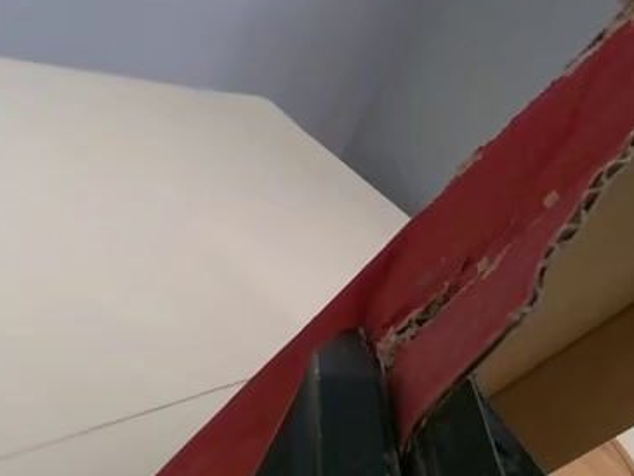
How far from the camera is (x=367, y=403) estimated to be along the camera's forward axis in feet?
0.228

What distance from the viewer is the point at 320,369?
75 mm

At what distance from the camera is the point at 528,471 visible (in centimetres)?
6.6

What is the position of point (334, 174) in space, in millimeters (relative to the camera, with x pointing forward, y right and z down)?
(807, 22, -72)

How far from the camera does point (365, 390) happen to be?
0.233ft

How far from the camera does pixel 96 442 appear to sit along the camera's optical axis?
30.6 cm

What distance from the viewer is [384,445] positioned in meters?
0.065

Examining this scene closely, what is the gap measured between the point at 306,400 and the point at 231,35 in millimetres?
853

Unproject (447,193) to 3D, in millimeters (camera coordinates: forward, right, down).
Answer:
(94, 18, -6)

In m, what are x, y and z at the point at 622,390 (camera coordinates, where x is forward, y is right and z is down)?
(0.237, 0.107, 0.053)

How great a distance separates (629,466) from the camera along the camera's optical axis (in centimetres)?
51.3

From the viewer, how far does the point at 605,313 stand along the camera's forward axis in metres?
0.232

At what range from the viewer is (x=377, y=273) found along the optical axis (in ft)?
0.318
